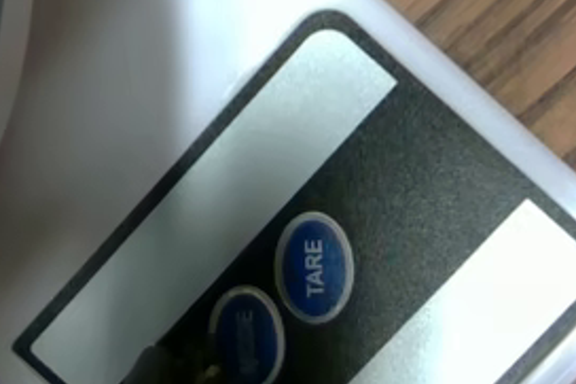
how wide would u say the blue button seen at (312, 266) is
1.1 cm
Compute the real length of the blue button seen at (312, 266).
1.6 cm
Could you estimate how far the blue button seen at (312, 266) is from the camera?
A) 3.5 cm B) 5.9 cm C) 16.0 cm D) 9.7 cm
D
